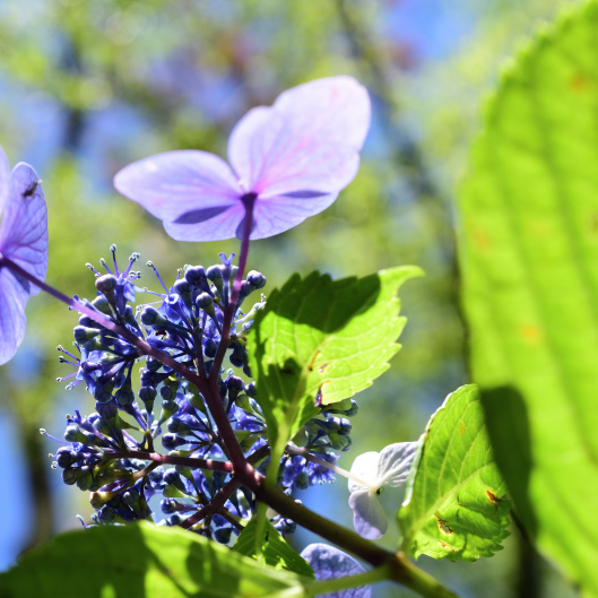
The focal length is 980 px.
**Question:** I'm about to grab the flower bud cluster. How wide is it?
**Answer:** Approximately 4.2 centimetres.

**Question:** I'm about to grab the green leaf @ x=322, y=345. How wide is it?
**Answer:** Approximately 1.7 centimetres.

**Question:** How far away from the viewer does the green leaf @ x=322, y=345 sit?
**Answer:** Approximately 12.2 centimetres.

